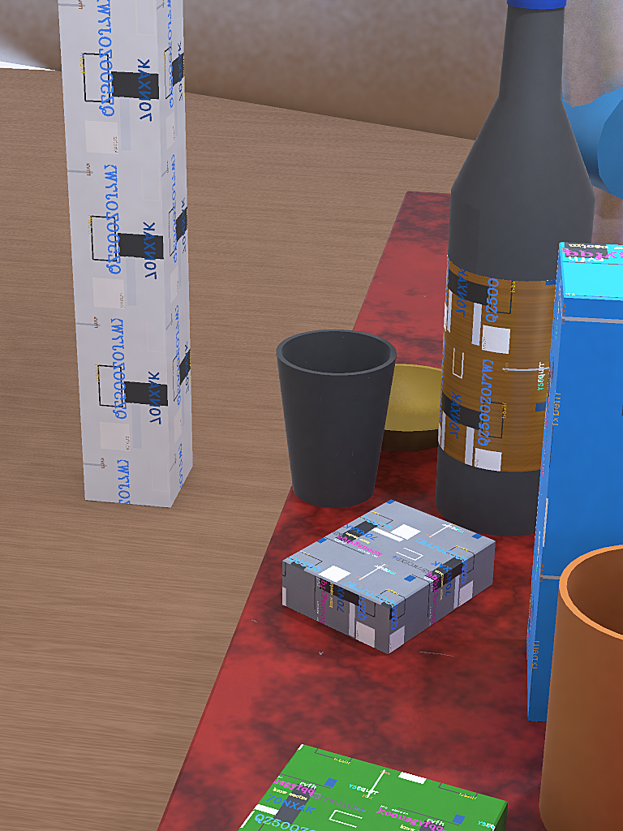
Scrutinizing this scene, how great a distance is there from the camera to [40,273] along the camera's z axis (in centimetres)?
348.6

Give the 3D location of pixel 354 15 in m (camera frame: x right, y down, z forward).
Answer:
(0.129, -1.184, 4.645)

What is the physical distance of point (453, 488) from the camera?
877 mm

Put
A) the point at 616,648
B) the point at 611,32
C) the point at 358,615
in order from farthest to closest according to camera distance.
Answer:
the point at 611,32, the point at 358,615, the point at 616,648

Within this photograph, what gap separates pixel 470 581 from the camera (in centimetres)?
80.3

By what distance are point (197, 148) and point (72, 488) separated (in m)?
2.107

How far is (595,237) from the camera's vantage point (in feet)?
3.776

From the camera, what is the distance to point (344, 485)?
0.892 metres

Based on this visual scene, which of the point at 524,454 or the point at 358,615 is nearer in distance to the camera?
the point at 358,615

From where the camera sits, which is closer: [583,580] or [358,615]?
[583,580]

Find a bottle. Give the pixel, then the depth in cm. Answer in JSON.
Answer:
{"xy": [508, 282], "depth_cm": 81.0}

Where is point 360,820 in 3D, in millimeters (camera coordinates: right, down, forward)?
(19, 157, 609)

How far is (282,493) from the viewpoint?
8.337 ft

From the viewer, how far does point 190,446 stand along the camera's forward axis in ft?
8.484

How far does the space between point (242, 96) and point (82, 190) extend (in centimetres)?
276.6

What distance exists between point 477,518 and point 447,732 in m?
0.189

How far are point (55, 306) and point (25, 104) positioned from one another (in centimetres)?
180.5

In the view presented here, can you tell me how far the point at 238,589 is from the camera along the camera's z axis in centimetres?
226.6
